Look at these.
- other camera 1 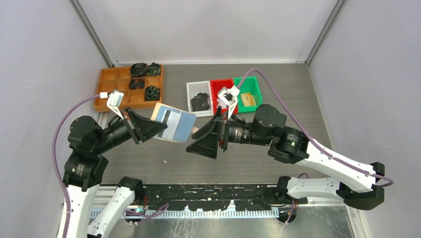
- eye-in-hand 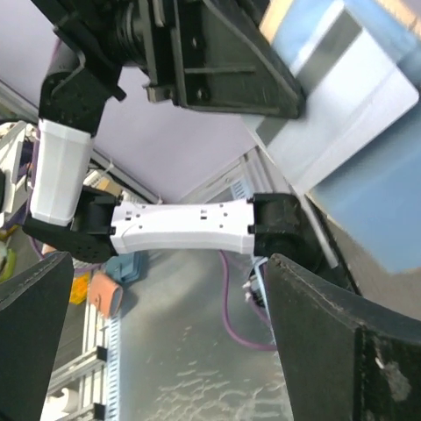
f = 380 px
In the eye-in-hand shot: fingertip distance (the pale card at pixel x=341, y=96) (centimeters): 10.5
